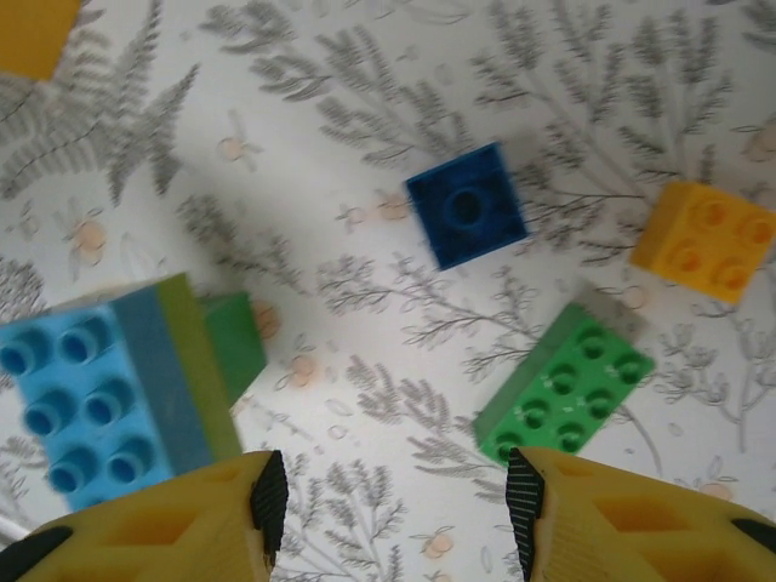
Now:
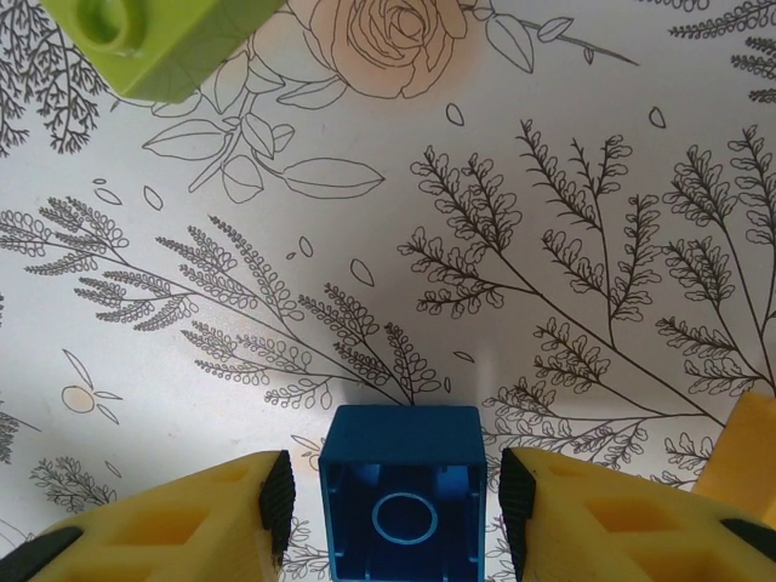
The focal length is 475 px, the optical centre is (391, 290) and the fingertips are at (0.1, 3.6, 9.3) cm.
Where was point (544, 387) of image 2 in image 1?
[547, 167]
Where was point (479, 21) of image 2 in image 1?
out of view
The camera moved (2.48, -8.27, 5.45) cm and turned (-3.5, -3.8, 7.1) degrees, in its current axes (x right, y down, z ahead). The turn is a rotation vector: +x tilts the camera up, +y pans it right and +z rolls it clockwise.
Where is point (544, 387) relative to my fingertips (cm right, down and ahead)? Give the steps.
Match in image 1: (547, 167)
Lens distortion: small
Without the rotation = (547, 167) rotated by (3.5, 3.8, -7.1) degrees = (567, 111)
Disparity in y = 111 − 387 = -276 px
Pixels from centre = 111 − 290 = -179 px
Depth = (focal length × move down − pixels from centre × move ahead) ÷ disparity = (475 × (-8.27) − (-179) × 5.45) ÷ (-276) = (-3928.25 − (-975.55)) ÷ (-276) = -2952.7 ÷ (-276) = 10.7 cm
Right of the camera = (x − centre x) × depth ÷ focal length = (544 − 391) × 10.7 ÷ 475 = 3.4 cm
Down from the camera = (y − centre y) × depth ÷ focal length = (387 − 290) × 10.7 ÷ 475 = 2.2 cm
From the fingertips = (right, down, depth) − fingertips = (3.4, 2.2, 10.7) − (0.1, 3.6, 9.3) = (3.3, -1.4, 1.4) cm
Between the fingers? no
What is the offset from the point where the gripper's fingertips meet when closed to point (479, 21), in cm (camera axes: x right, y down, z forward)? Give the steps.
Match in image 1: out of view, so can't triangulate
Estimated depth ≈ 8.6 cm
Right of the camera = (x − centre x) × depth ÷ focal length = (479 − 391) × 8.6 ÷ 475 = 1.6 cm
Down from the camera = (y − centre y) × depth ÷ focal length = (21 − 290) × 8.6 ÷ 475 = -4.9 cm
From the fingertips = (right, down, depth) − fingertips = (1.6, -4.9, 8.6) − (0.1, 3.6, 9.3) = (1.5, -8.5, -0.7) cm
Between the fingers? no
